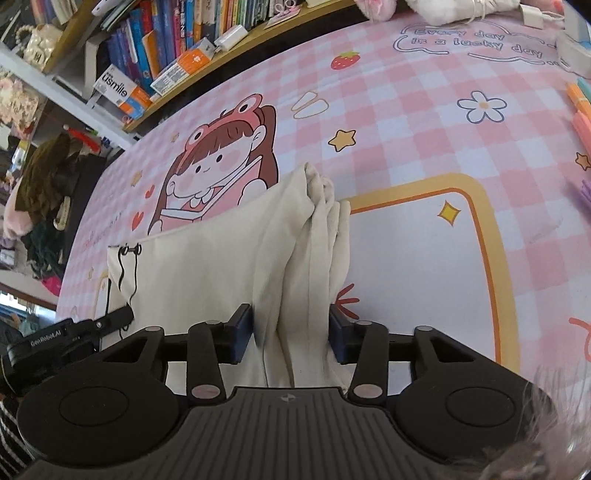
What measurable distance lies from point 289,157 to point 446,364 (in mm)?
219

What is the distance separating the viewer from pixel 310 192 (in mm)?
144

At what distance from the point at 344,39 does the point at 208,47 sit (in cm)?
27.2

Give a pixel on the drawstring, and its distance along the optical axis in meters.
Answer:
(136, 271), 0.240 meters

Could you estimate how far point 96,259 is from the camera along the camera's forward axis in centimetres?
42.5

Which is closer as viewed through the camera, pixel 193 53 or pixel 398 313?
pixel 398 313

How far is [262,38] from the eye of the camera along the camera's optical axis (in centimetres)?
35.3

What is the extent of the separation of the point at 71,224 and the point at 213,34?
610 millimetres

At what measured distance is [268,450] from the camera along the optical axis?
0.134 ft

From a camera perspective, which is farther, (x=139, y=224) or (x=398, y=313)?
(x=139, y=224)

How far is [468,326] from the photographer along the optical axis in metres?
0.12

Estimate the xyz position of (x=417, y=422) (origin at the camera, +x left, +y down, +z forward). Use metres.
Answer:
(-0.027, 0.036, 0.044)

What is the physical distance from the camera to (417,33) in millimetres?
225

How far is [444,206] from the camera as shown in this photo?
15.3 centimetres

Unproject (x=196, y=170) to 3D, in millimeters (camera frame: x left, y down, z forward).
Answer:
(114, -97, 326)

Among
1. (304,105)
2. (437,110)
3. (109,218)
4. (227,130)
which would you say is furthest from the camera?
(109,218)

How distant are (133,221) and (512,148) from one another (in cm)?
46.1

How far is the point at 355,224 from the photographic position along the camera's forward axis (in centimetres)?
18.2
